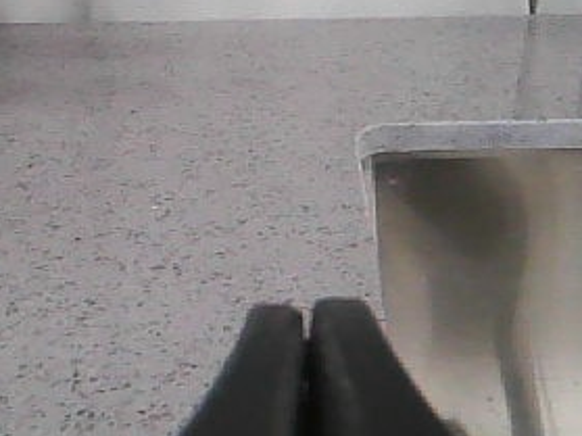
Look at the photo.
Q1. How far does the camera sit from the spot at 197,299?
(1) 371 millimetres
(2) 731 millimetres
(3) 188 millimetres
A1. (1)

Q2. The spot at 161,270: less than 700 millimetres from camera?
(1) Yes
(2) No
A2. (1)

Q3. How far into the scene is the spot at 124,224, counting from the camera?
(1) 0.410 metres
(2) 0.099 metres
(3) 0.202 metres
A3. (1)

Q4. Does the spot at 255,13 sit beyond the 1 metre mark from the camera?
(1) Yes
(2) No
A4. (2)

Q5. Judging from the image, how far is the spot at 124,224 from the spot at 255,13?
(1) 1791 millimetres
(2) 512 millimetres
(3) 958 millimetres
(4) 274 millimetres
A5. (4)

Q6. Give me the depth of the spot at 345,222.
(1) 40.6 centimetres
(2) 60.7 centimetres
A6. (1)

